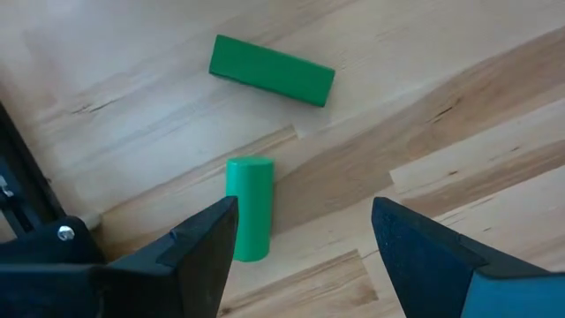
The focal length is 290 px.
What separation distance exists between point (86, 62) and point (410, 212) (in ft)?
0.688

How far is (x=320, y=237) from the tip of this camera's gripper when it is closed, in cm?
10.1

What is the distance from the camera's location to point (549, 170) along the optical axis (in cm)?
19.5

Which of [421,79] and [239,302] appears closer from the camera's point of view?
[421,79]

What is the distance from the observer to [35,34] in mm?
182

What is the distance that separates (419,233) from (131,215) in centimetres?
19.2

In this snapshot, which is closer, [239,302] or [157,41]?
[157,41]

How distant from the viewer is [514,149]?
19.3cm

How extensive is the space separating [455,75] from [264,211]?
15.2 cm

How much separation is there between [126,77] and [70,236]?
10.7 cm

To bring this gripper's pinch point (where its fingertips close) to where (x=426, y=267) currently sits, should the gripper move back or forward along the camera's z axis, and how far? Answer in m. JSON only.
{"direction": "back", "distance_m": 0.035}

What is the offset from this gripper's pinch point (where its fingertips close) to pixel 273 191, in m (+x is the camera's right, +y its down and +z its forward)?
(-0.018, 0.001, 0.089)

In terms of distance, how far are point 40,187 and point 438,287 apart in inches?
9.37

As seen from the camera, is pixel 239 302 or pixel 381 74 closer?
pixel 381 74

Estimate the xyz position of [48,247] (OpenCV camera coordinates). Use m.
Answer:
(-0.146, 0.054, 0.176)

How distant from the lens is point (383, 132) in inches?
7.54

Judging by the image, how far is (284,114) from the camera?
19.0 centimetres

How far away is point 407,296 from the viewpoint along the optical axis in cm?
8.4

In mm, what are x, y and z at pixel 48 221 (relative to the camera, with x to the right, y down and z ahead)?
(-157, 40, 188)

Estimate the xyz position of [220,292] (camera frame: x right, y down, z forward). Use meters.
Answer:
(-0.020, 0.040, 0.087)

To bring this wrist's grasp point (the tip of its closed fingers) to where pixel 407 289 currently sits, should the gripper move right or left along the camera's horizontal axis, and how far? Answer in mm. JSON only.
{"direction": "right", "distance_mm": 26}

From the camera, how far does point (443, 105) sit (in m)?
0.189

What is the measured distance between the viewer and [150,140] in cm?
19.3

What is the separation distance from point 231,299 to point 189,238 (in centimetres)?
16.4

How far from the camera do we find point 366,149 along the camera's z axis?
0.193 m
